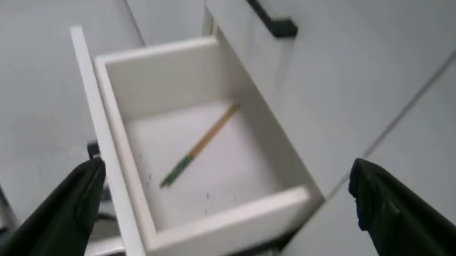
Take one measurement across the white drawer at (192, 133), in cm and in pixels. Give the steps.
Real span ≈ 34.0 cm
Opposite edges: (162, 46), (233, 252)
Span in the image = √((233 - 162)² + (252 - 46)²) = 218 px
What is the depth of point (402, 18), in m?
0.20
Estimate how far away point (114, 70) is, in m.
0.51
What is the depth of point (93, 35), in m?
1.23
